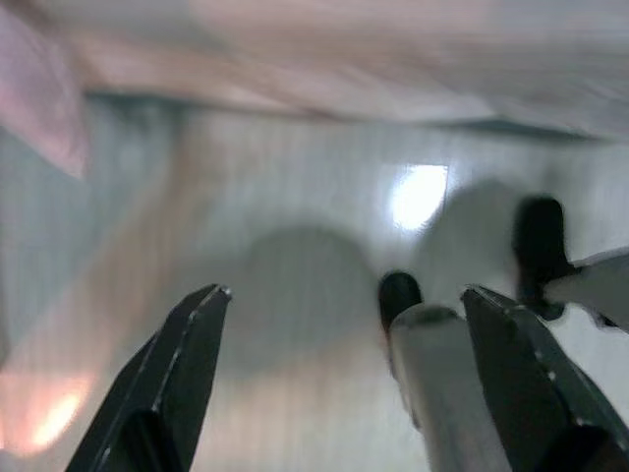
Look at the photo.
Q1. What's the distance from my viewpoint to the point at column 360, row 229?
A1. Maybe 60.0 centimeters.

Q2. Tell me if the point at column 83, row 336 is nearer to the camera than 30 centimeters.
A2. No.

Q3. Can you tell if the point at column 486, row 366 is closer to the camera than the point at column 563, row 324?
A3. Yes.

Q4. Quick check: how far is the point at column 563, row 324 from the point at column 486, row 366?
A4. Somewhere around 63.0 centimeters.

